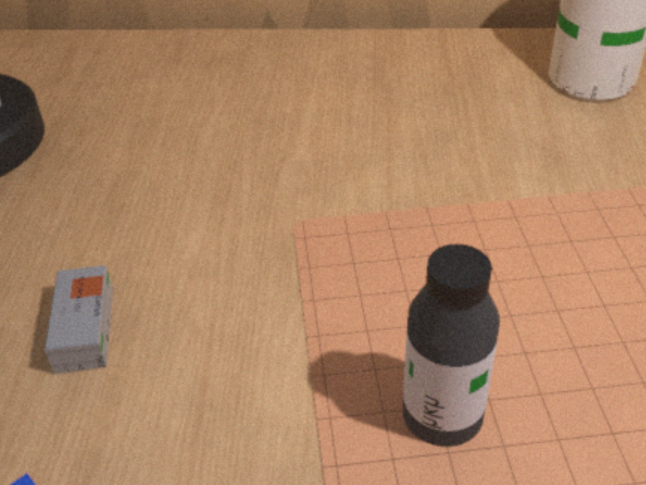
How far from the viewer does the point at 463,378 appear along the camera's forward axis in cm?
39.3

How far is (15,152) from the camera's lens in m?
0.622

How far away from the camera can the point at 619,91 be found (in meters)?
0.668

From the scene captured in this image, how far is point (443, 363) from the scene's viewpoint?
15.23 inches

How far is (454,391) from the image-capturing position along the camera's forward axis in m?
0.400
